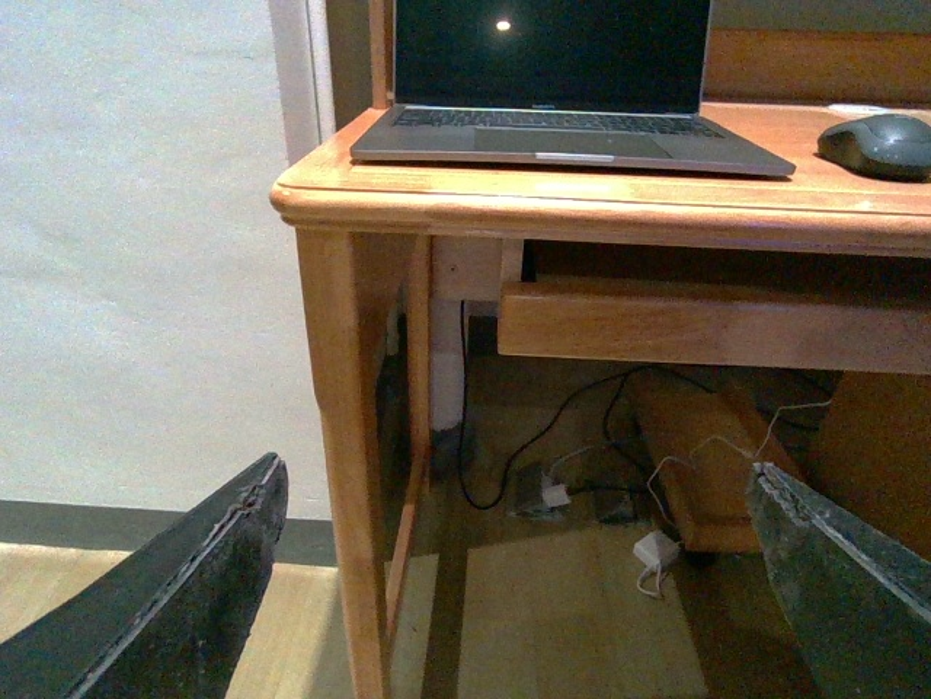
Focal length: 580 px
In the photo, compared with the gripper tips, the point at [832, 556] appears lower.
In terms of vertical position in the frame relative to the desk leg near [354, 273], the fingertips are further down.
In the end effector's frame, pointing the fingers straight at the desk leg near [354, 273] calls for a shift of 3.2 inches left and 2.9 inches down.
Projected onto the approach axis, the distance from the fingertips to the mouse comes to 13.0 inches.
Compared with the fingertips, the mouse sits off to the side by 10.8 inches right.
